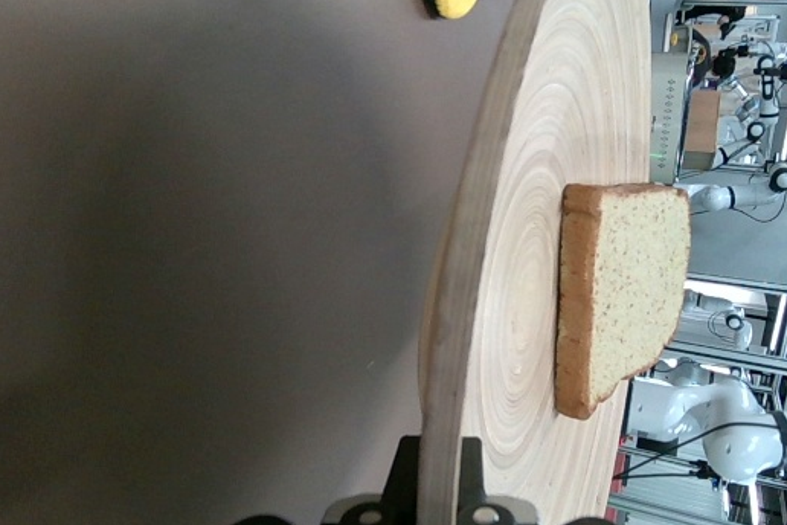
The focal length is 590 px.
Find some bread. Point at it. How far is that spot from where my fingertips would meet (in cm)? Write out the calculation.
Where the fingertips would meet: at (440, 471), depth ≈ 16.4 cm
Bread: at (623, 232), depth ≈ 26.4 cm
Ahead = object depth - fingertip depth = 26.4 - 16.4 = 10.0 cm
Right of the fingertips ≈ 7.5 cm
Down from the fingertips ≈ -6.9 cm
Straight-line distance = sqrt(ahead^2 + right^2 + down^2) = sqrt(10.0^2 + 7.5^2 + (-6.9)^2) = 14.3 cm
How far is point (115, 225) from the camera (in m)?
0.207
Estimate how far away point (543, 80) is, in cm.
20.4
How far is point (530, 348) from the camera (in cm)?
23.7
